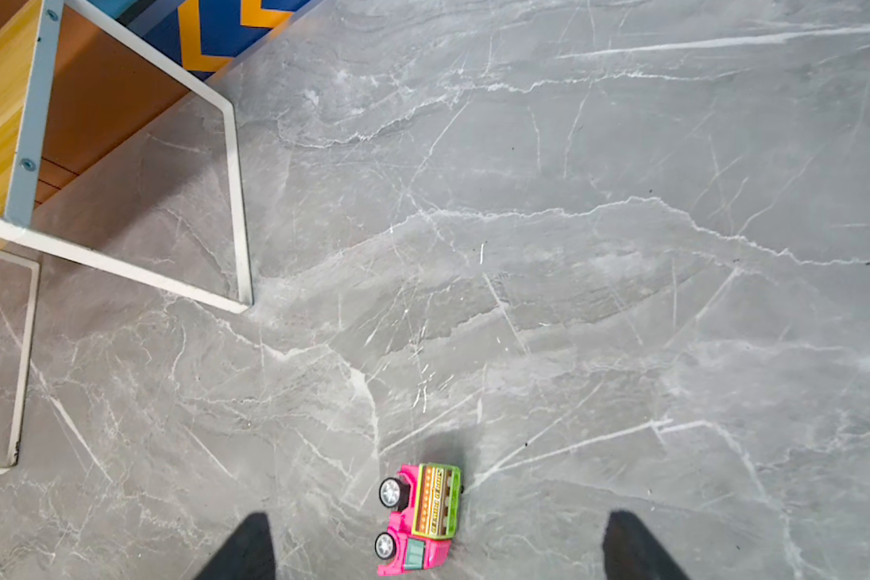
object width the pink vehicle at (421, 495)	1.3 inches.
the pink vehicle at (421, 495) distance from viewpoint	10.1 inches.
